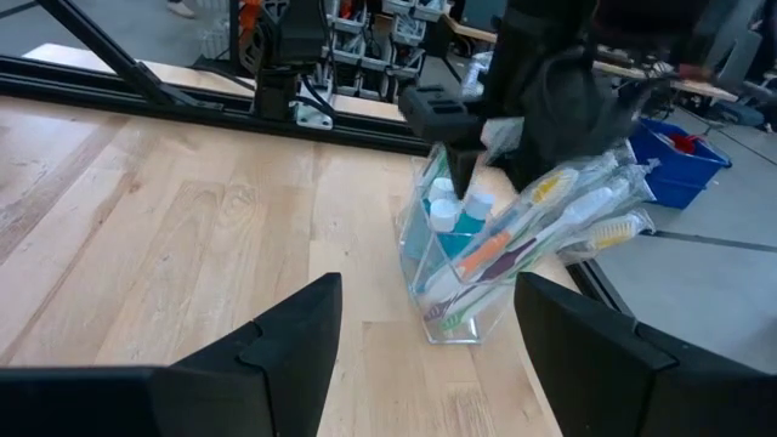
Input: Could you tell me the side and height adjustment to line the gripper up with the toothbrushing station at column 449, row 318?
Output: Right by 3.9 cm, down by 13.8 cm.
Input: Is the toothbrush packets at column 571, row 208 further left than the gripper is? Return a boolean.
Output: False
